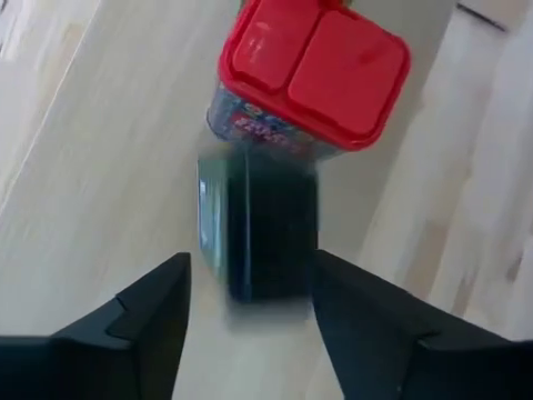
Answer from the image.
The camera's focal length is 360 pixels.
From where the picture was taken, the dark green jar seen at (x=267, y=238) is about twelve centimetres away.
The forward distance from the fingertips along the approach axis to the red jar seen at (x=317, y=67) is four centimetres.
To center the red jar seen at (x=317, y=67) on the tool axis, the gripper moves three centimetres to the right and six centimetres up.
